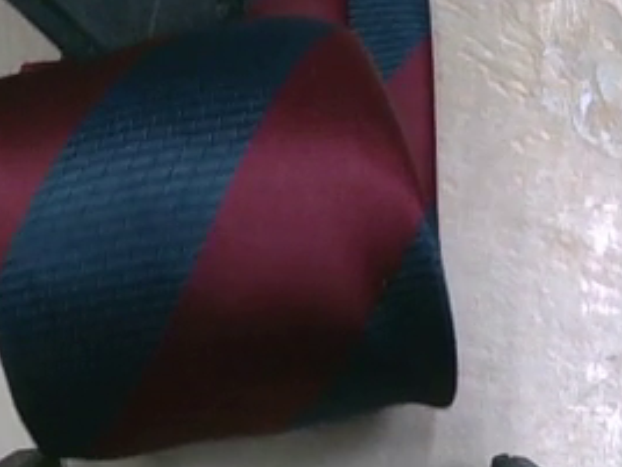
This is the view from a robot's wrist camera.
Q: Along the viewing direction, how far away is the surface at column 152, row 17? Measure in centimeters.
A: 13.9
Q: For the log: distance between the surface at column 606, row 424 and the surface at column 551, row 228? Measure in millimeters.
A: 33
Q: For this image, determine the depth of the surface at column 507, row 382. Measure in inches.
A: 6.3
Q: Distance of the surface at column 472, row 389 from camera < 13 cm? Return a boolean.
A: false
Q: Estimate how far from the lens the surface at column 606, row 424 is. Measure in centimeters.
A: 16.0
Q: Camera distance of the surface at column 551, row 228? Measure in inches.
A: 6.6
